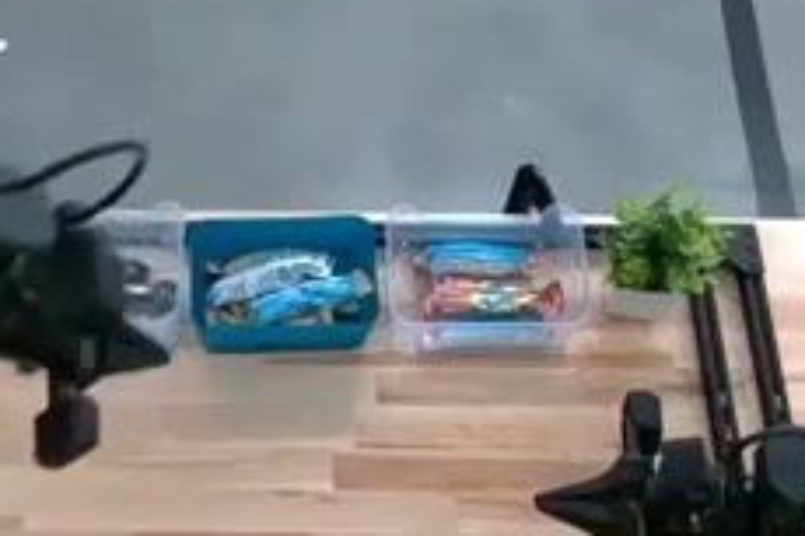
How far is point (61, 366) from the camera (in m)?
0.732
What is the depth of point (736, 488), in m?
0.864
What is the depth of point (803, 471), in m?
0.788
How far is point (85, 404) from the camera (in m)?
0.703
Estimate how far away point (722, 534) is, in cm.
86.7
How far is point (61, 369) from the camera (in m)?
0.731
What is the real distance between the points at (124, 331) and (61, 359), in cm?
5.4
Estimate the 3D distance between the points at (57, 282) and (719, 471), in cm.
53.3
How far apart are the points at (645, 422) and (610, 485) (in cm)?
6.0
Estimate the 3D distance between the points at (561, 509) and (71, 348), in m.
0.423
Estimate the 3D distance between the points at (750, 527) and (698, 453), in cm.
8.9
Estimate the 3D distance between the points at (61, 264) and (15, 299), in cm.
3.7
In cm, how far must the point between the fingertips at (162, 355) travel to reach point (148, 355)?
2.2
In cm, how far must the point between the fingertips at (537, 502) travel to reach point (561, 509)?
2.2
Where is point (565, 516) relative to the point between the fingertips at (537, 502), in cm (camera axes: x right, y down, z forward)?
2.1, 1.1, -0.6
